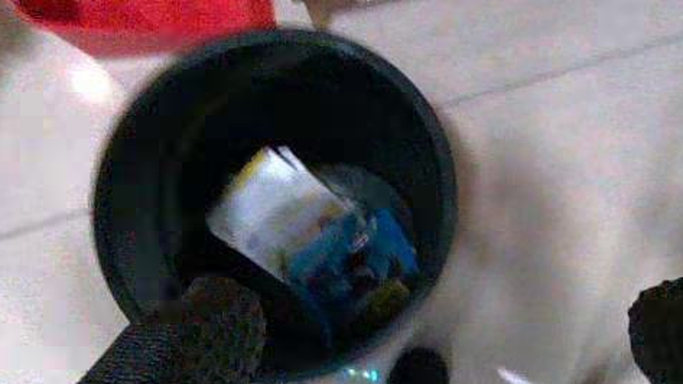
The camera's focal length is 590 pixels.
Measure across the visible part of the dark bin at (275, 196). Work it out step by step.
Actual span ≈ 25.8 cm
Endpoints: (120, 122), (438, 274)
Span in the image = √((438 - 120)² + (274 - 122)²) = 352 px
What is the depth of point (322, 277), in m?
0.576
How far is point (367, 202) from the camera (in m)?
0.623
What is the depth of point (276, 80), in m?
0.494
